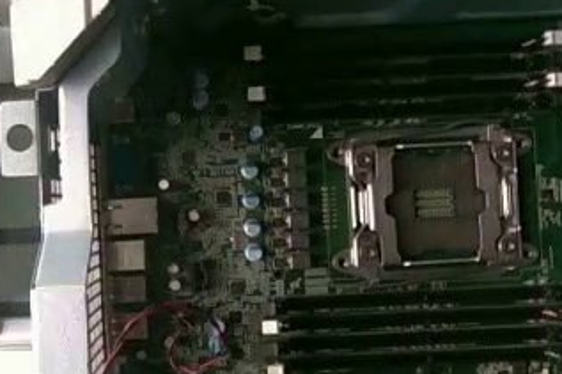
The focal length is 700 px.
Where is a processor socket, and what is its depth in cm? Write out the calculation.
Pixel: (435, 190)
Edge pixels: (351, 206), (519, 198)
Span in the image = √((519 − 351)² + (206 − 198)²) = 168 px
True span ≈ 8.5 cm
Distance from the camera = focal length × true span ÷ span in the image = 700 × 8.5 ÷ 168 = 35.4 cm
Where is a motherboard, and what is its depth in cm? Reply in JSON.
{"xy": [374, 229], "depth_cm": 34.8}
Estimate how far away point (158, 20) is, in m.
0.314
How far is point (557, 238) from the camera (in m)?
0.352
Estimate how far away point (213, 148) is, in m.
0.360
